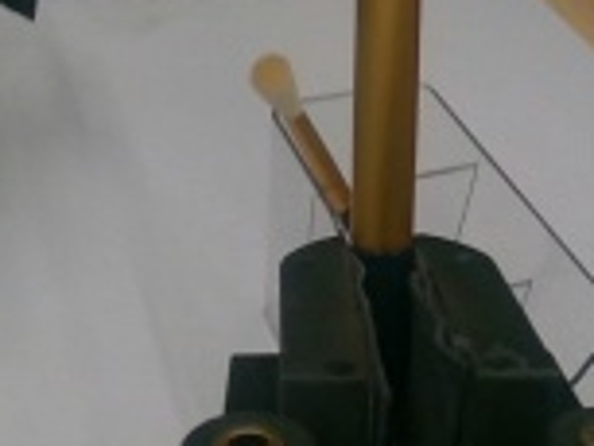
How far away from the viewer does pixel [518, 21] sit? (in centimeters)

55.6 centimetres.

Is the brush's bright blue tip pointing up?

The brush's tip points up, but it is cream, not bright blue.

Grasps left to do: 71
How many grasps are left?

71 grasps

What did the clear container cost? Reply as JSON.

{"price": null, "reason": "can't tell from the photo"}

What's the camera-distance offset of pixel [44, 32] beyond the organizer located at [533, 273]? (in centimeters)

24.6 centimetres.

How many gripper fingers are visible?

Two fingers

